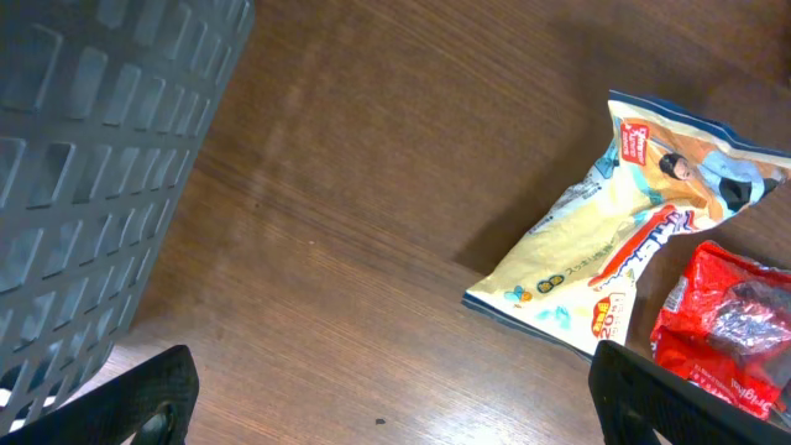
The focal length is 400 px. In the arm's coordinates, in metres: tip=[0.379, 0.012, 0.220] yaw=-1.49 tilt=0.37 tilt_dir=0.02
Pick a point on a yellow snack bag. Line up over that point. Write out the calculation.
Yellow snack bag: at (680, 173)
Spot straight below the gripper: (387, 242)
Error right in the picture ≈ 0.174 m
Error up in the picture ≈ 0.053 m
Picture right, in the arm's axes = (cos(yaw), sin(yaw)) = (cos(-1.49), sin(-1.49)) = (0.081, -0.997)
Picture up, in the arm's axes = (-sin(yaw), cos(yaw)) = (0.997, 0.081)
Move = error right × picture right + error up × picture up = 0.174 × (0.081, -0.997) + 0.053 × (0.997, 0.081) = (0.067, -0.169) m
Target = tip + move = (0.379, 0.012) + (0.067, -0.169) = (0.446, -0.157) m
Distance to move = √(0.067² + (-0.169)²) = 0.182 m
Lined up before moving (within 0.02 m)? 0.182 ≥ 0.02, so no
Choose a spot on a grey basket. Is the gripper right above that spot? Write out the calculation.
Grey basket: at (116, 66)
Spot straight below the gripper: (387, 242)
Error right in the picture ≈ -0.108 m
Error up in the picture ≈ 0.090 m
Picture right, in the arm's axes = (cos(yaw), sin(yaw)) = (cos(-1.49), sin(-1.49)) = (0.081, -0.997)
Picture up, in the arm's axes = (-sin(yaw), cos(yaw)) = (0.997, 0.081)
Move = error right × picture right + error up × picture up = -0.108 × (0.081, -0.997) + 0.090 × (0.997, 0.081) = (0.081, 0.115) m
Target = tip + move = (0.379, 0.012) + (0.081, 0.115) = (0.460, 0.127) m
Distance to move = √(0.081² + 0.115²) = 0.141 m
Lined up (within 0.02 m)? 0.141 ≥ 0.02, so no
